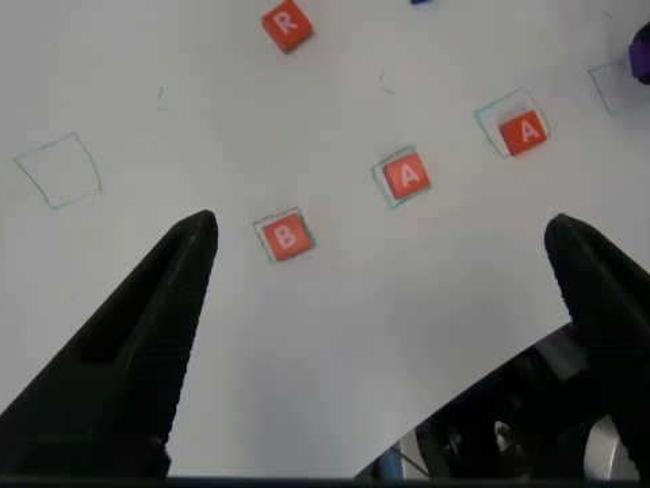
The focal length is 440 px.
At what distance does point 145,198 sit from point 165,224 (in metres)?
0.026

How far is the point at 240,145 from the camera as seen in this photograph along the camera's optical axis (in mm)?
365

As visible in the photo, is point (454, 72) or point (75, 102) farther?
point (454, 72)

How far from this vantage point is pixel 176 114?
0.362 meters

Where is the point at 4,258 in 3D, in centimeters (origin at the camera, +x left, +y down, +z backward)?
(24.9, 1.1, -34.8)

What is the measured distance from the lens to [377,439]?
0.366m

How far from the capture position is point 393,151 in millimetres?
376

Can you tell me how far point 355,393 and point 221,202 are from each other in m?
0.194

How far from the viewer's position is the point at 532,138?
0.373 meters

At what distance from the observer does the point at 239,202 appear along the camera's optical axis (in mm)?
364

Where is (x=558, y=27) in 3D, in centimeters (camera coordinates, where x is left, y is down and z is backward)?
(-21.8, -20.1, -39.4)

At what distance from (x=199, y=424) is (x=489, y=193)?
31.3 cm

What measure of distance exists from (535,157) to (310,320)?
0.816 ft

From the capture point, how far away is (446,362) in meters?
0.374

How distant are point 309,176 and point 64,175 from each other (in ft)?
0.638

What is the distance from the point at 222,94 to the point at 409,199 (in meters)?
0.180

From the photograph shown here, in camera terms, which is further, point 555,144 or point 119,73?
point 555,144

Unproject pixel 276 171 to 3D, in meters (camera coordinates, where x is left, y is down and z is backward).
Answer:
(0.040, -0.060, -0.367)

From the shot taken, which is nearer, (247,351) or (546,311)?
(247,351)

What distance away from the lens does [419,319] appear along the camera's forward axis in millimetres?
373

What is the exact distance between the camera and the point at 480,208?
381 mm
